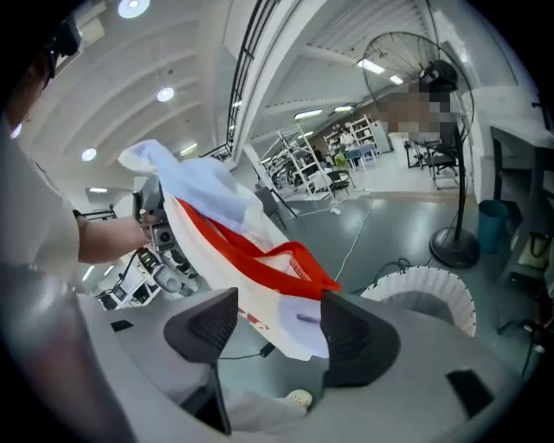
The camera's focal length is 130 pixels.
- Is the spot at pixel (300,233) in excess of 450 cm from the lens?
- no
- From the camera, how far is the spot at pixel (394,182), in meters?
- Around 2.072 m.
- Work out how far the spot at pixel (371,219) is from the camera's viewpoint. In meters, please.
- Maybe 1.305 m.
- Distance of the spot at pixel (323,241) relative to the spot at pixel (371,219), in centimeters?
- Around 62.9 cm.
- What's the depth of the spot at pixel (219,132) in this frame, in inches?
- I'd say 216.7 in.
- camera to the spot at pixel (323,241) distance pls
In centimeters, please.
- About 146.4 cm from the camera.
